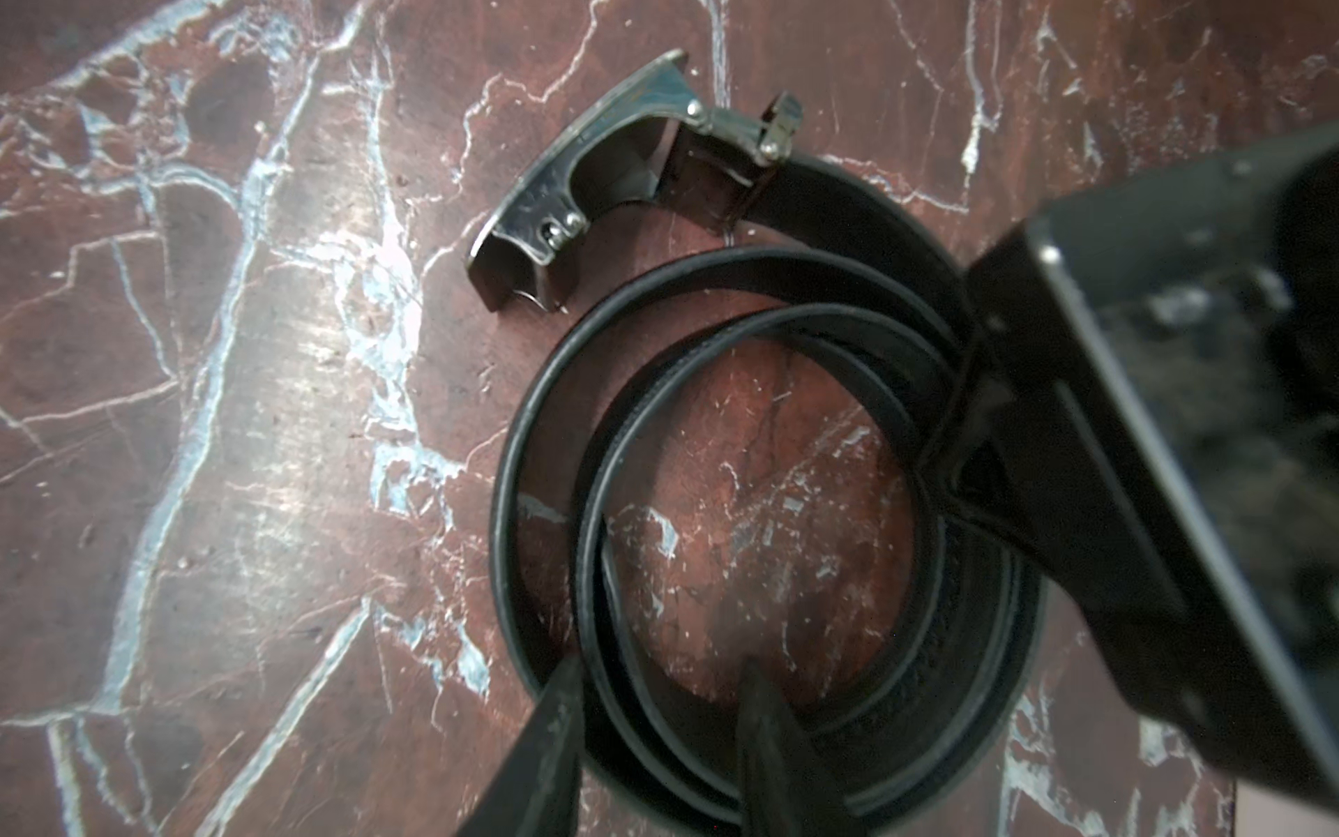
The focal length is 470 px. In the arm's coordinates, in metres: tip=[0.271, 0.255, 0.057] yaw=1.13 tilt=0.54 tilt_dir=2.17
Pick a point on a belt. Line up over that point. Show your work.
Belt: pixel (872, 312)
Going straight down, the gripper lands at: (616, 592)
Offset right in the image ≈ 0.060 m
Offset up in the image ≈ 0.075 m
Image right, in the arm's axes = (cos(yaw), sin(yaw)) = (cos(1.13), sin(1.13)) = (0.427, 0.904)
Image up, in the arm's axes = (-sin(yaw), cos(yaw)) = (-0.904, 0.427)
Move = offset right × image right + offset up × image up = 0.060 × (0.427, 0.904) + 0.075 × (-0.904, 0.427) = (-0.042, 0.086) m
Target = tip + move = (0.271, 0.255) + (-0.042, 0.086) = (0.229, 0.341) m
Distance to move = √((-0.042)² + 0.086²) = 0.096 m
Lined up to begin with (within 0.02 m)? 0.096 ≥ 0.02, so no
